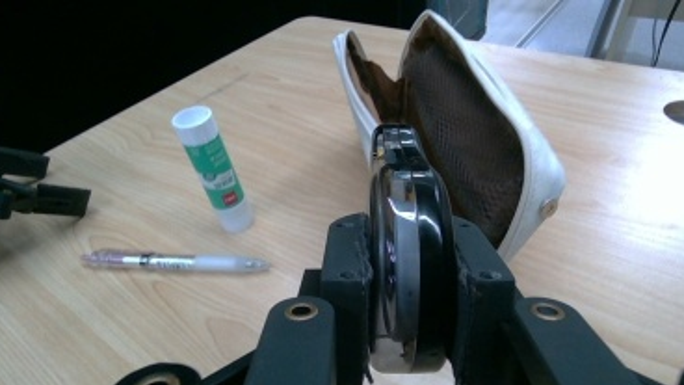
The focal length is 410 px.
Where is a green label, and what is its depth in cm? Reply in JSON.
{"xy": [207, 155], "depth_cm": 26.3}
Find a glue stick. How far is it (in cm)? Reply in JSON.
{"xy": [194, 123], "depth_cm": 25.0}
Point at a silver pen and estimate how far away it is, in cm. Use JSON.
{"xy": [103, 257], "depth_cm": 29.8}
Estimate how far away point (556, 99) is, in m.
0.41
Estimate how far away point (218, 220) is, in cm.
32.6
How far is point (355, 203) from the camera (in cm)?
32.4
